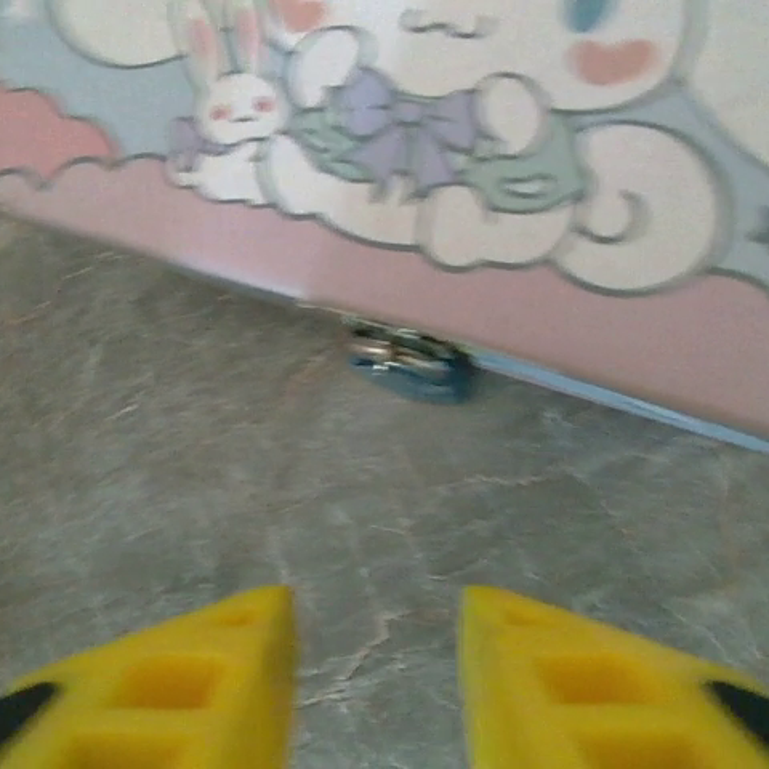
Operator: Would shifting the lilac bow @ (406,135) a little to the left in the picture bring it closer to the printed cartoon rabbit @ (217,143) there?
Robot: yes
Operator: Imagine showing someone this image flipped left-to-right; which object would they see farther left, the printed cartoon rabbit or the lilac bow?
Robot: the lilac bow
